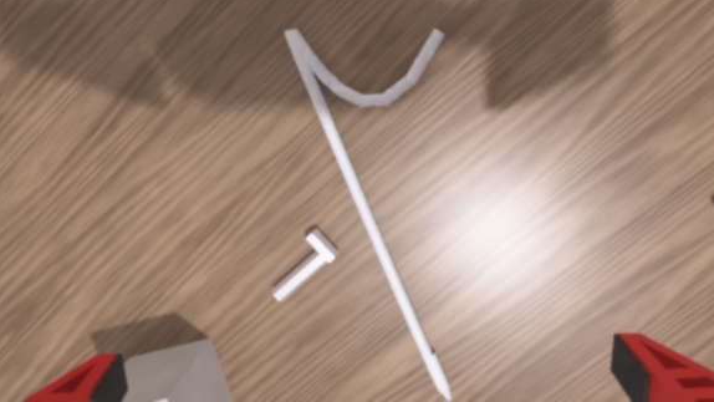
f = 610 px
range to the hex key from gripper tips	12.7 cm
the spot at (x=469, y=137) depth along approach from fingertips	12.4 cm
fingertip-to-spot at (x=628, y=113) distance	16.1 cm
